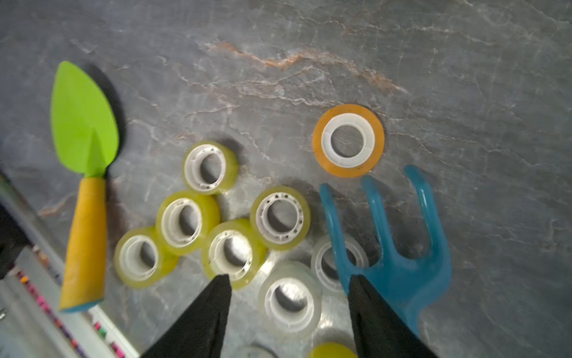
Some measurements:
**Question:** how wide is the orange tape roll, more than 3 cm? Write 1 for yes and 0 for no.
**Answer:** 1

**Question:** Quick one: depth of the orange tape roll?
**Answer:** 15.6 cm.

